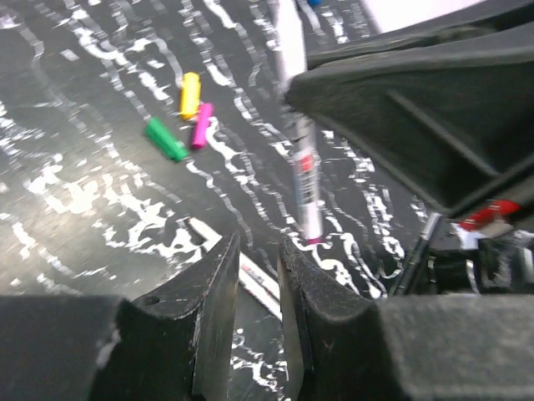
Which way the white pen located at [254, 280] moves to reach the green cap located at [156, 131], left or right in the image: left.
Considering only the image's vertical axis, the way the green cap located at [156, 131] lies from the white pen located at [254, 280] is up.
